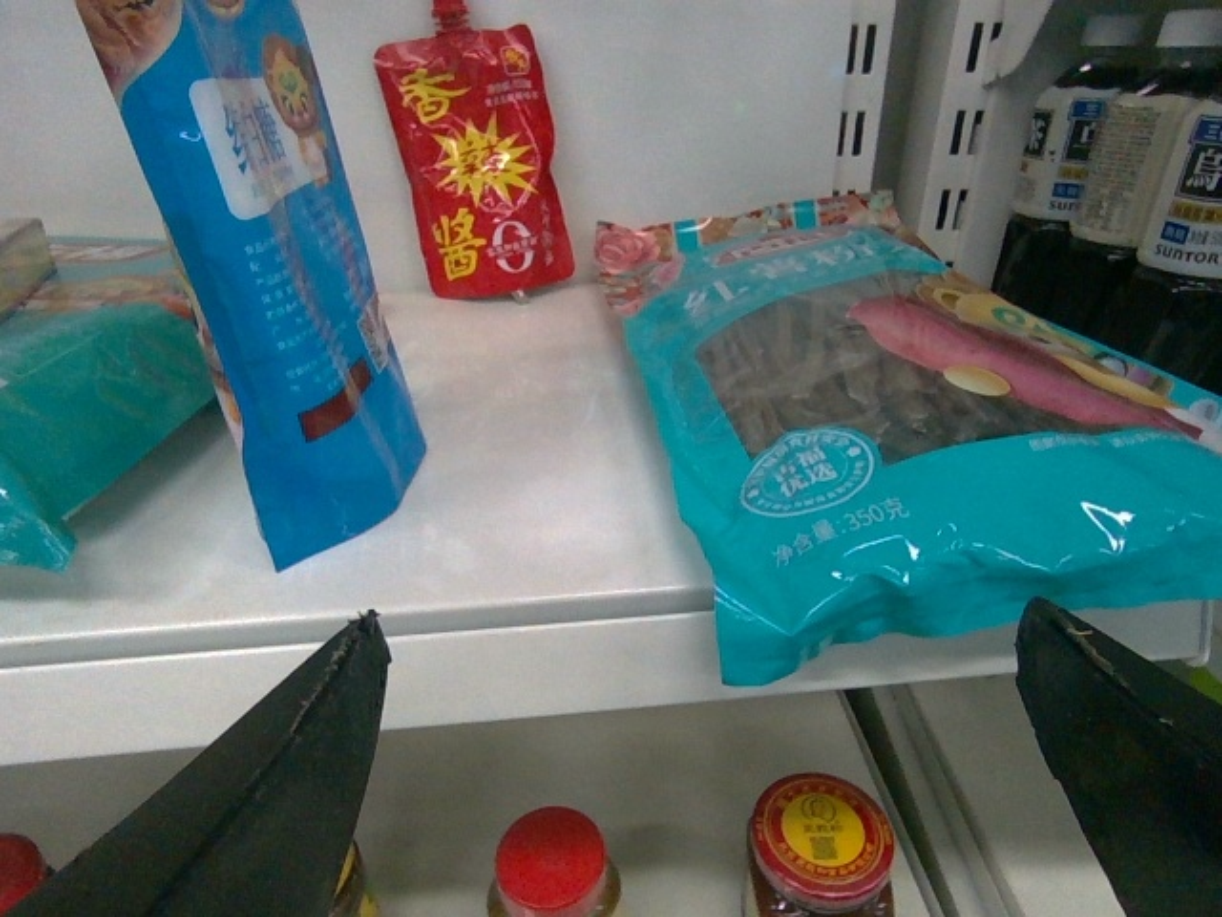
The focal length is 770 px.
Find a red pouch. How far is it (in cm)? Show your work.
Location: (472, 161)
Edge pixels: (405, 165), (553, 127)
Apparent size = sqrt((553 - 405)^2 + (165 - 127)^2) = 153 px
Real size ≈ 9.3 cm
Depth = focal length * real size / apparent size = 770 * 9.3 / 153 = 46.8 cm
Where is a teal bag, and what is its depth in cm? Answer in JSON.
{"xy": [917, 440], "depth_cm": 24.0}
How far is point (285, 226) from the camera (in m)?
0.231
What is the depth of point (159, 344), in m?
0.308
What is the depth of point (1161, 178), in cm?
38.7
